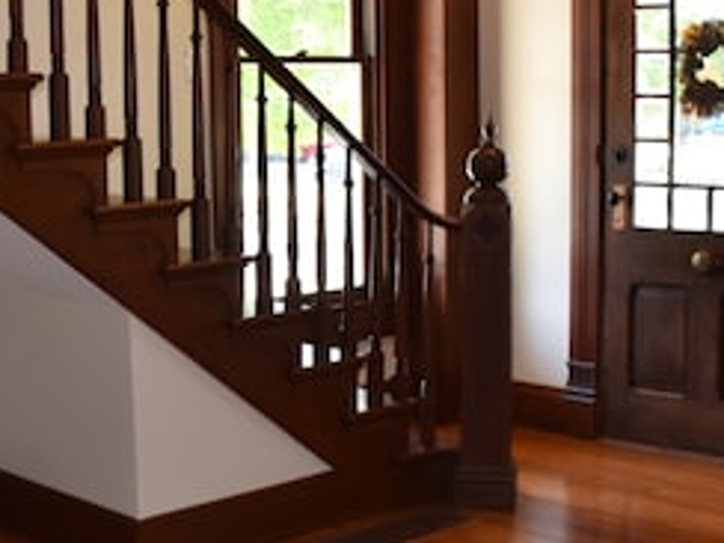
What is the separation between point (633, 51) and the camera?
18.5ft

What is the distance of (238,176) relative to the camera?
5.18 metres

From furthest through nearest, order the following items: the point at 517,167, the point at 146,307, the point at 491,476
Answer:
1. the point at 517,167
2. the point at 491,476
3. the point at 146,307

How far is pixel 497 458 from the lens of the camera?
16.3 feet

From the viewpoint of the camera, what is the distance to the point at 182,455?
4.30 m

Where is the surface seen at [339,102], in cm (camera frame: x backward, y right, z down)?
(-572, -9, -65)

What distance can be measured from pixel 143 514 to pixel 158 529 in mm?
69

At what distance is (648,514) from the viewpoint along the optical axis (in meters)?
4.92

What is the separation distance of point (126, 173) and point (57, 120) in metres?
0.27

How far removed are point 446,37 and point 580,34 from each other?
498 millimetres

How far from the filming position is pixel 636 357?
5.76m

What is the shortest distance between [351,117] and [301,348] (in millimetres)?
1470

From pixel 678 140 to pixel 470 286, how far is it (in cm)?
114

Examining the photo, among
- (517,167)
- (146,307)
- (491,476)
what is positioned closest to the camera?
(146,307)

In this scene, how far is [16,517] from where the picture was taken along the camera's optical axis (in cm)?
468

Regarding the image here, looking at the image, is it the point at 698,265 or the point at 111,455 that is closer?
the point at 111,455

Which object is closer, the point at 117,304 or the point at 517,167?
the point at 117,304

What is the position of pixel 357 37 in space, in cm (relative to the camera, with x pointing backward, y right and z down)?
(-579, -2, -91)

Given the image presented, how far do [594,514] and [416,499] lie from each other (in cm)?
57

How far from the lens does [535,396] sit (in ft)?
19.9

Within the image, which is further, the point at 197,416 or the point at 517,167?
the point at 517,167

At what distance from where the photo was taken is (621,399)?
5.82m

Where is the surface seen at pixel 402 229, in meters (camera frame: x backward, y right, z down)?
(-4.83, 0.12, -0.13)
